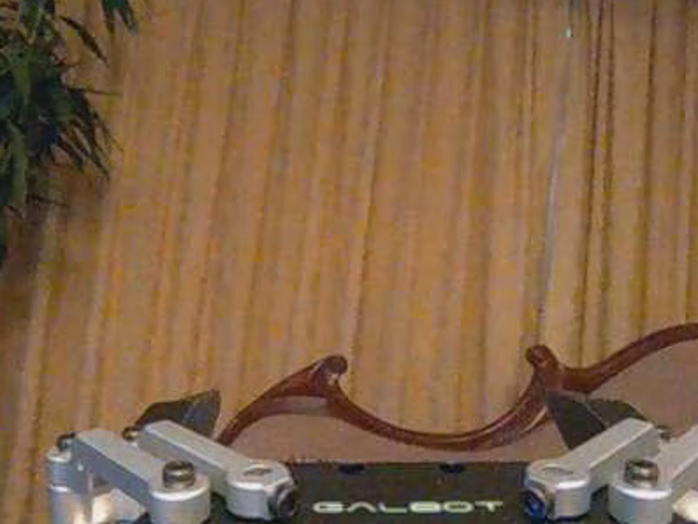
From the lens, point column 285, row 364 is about 2.40 m away.
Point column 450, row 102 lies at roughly 2.45 m from the camera.
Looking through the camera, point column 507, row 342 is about 2.39 m away.
